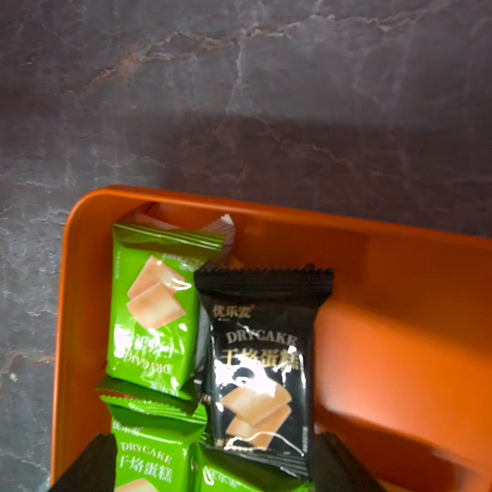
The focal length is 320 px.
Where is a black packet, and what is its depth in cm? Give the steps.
Location: (255, 377)
Edge pixels: (241, 455), (265, 269)
Span in the image = √((265 - 241)² + (455 - 269)²) = 188 px
Actual span ≈ 7.8 cm
Depth = focal length · actual span / span in the image = 320 · 7.8 / 188 = 13.3 cm
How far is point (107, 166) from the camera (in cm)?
18.4
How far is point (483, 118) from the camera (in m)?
0.122
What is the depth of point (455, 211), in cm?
12.9
